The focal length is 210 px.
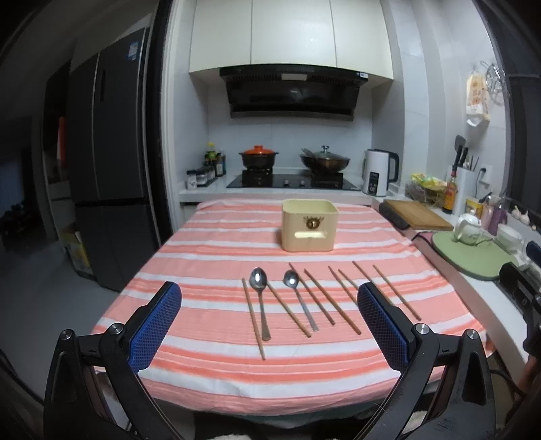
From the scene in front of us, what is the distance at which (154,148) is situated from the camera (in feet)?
3.020

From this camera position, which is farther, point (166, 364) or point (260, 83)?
point (260, 83)

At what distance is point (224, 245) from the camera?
651 millimetres

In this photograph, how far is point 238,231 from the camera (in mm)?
756

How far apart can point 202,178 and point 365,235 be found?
3.023ft

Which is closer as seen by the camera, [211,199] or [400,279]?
[400,279]

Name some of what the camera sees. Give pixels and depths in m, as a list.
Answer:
- cream utensil box [309, 224]: 0.589 m
- pink-and-white striped tablecloth [216, 365]: 0.278 m

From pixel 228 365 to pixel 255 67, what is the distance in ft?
4.361

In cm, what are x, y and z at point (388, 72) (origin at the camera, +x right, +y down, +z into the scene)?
(74.2, -93.9, 87.6)

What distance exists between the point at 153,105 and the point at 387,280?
1.235 metres

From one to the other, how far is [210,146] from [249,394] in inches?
58.62

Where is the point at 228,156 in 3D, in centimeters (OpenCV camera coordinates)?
(-31.7, -53.6, 158.3)

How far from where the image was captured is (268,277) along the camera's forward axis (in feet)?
1.677

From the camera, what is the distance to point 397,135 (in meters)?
1.028

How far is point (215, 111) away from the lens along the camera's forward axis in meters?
1.435

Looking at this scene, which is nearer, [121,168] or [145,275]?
[145,275]

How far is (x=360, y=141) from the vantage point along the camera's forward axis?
1.449 metres

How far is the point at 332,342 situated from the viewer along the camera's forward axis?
0.320 metres
